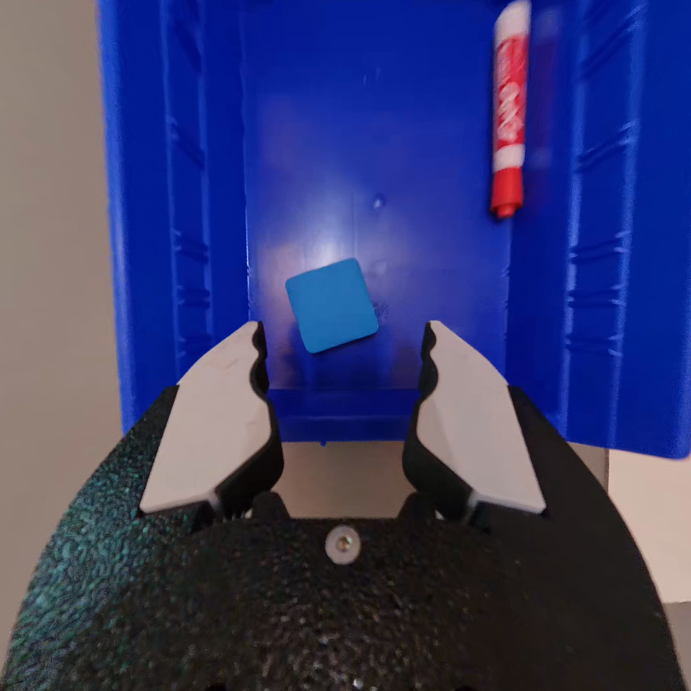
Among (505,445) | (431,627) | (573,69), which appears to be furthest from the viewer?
(573,69)

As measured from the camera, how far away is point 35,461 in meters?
0.209

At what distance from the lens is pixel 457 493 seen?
0.064 meters

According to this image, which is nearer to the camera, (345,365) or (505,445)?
(505,445)

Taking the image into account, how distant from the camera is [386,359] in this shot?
0.208 meters

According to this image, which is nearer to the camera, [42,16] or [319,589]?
[319,589]

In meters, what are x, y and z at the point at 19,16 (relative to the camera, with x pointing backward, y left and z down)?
(-0.186, 0.209, -0.211)

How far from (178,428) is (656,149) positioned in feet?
0.666

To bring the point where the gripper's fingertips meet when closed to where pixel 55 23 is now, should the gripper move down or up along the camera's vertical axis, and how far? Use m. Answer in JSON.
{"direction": "up", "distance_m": 0.197}

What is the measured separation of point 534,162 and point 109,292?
292 mm

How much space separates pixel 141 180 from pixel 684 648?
18.95 inches

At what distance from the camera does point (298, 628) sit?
4.0 cm

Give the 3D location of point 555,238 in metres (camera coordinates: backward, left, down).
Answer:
(-0.166, -0.120, -0.061)

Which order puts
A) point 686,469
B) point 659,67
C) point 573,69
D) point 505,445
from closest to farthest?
point 505,445 → point 659,67 → point 573,69 → point 686,469

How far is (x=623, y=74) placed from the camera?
5.09 inches

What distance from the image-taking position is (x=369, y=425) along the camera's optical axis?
0.163 metres

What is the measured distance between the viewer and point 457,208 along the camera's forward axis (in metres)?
0.200

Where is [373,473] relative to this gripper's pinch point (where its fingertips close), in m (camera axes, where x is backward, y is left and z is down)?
(-0.074, -0.021, 0.107)

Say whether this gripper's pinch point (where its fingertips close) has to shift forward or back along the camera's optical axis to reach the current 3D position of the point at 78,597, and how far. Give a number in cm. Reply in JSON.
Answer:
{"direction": "back", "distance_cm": 9.7}

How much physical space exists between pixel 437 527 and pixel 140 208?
138 millimetres

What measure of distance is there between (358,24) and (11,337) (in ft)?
1.038

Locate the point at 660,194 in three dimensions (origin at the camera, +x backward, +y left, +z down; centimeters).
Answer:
(-11.7, -12.8, -6.1)

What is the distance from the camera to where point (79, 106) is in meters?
0.191

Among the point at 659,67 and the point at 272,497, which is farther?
the point at 659,67

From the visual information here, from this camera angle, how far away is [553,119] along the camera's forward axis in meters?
0.165

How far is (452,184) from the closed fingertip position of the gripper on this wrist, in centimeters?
13.6

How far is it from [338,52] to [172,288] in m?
0.194
